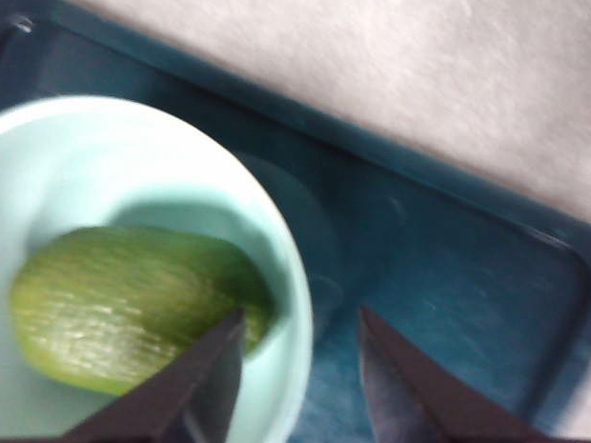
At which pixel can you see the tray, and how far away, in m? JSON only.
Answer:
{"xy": [444, 268], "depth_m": 0.155}

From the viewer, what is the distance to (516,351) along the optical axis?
153mm

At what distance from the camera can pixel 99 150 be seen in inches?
5.62

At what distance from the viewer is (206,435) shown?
0.292ft

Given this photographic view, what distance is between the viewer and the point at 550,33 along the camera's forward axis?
149 millimetres

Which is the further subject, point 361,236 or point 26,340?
point 361,236

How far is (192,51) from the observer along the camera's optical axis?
6.56 inches

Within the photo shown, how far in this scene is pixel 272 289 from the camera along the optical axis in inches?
5.28

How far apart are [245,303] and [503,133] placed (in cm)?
10.8

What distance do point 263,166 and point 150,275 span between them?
64 mm

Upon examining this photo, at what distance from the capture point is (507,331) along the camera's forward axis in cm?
15.3

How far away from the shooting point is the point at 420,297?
15.7cm

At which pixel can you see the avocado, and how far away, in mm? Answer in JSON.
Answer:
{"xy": [121, 312], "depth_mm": 115}

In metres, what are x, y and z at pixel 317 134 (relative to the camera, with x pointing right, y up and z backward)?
(0.008, 0.032, -0.158)

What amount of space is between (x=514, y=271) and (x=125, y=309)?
128mm

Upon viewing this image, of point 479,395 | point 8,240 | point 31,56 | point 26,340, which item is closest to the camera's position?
point 479,395

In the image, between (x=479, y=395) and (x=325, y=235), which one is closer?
(x=479, y=395)

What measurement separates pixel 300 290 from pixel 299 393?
0.088 feet

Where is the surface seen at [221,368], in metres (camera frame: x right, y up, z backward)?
(-0.017, -0.033, -0.097)
